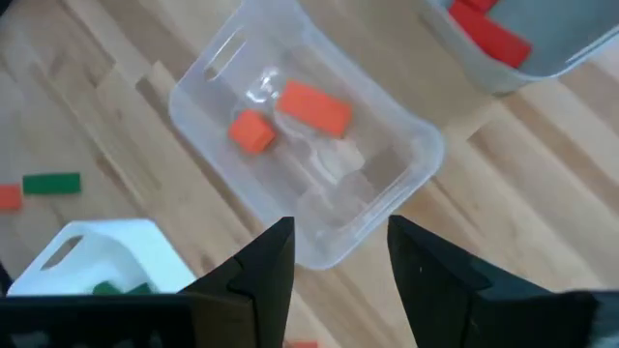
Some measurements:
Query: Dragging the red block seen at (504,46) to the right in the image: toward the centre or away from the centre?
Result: away from the centre
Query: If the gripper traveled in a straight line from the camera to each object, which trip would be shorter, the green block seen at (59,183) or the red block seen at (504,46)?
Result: the red block
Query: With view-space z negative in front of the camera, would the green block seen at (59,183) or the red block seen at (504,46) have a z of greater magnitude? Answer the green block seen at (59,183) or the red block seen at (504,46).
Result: the green block
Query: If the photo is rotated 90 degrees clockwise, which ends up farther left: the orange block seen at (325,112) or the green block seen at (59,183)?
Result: the green block
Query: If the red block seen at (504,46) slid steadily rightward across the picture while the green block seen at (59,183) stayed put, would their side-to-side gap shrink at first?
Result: no
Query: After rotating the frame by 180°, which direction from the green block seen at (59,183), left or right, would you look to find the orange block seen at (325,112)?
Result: left
